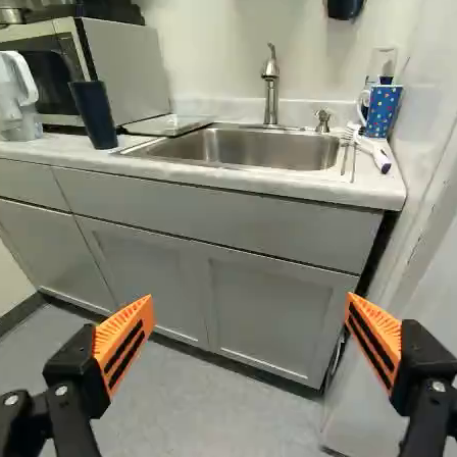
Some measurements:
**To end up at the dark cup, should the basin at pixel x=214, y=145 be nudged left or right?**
left

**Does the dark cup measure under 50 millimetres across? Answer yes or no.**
no

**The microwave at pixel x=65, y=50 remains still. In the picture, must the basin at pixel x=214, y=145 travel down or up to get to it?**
up

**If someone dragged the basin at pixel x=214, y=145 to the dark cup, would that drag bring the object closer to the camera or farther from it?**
closer

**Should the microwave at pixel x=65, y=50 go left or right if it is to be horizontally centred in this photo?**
right

